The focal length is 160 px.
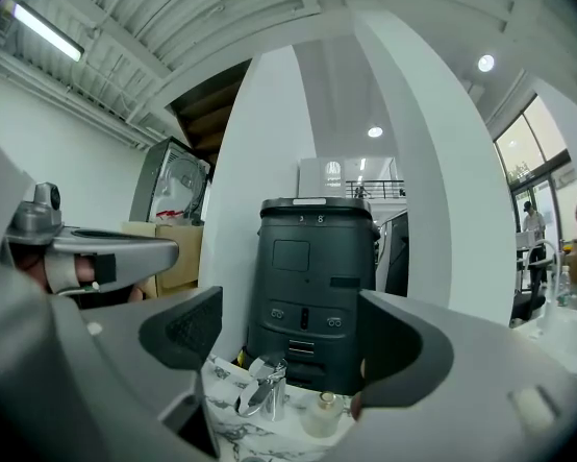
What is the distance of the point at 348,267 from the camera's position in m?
0.580

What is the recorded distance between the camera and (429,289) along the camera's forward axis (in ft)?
0.970

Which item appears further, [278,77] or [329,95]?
[329,95]

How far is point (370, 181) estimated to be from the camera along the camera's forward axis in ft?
15.724

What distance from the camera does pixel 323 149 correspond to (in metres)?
5.433

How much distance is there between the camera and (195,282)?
0.701m

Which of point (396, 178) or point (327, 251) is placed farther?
point (396, 178)

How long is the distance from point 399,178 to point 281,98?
497.1 cm

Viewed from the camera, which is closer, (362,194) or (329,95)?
(329,95)

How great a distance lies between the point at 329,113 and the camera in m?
3.992

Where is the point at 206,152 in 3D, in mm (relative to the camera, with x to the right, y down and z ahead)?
(-1201, -1120, 1995)

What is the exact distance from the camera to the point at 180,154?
1234 millimetres

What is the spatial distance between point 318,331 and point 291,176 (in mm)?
1394

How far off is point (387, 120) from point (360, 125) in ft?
2.926

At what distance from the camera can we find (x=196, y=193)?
145.7cm

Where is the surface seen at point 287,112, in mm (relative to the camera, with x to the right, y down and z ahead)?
(-8, -1258, 1418)

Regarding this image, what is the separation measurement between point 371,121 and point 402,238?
5165mm
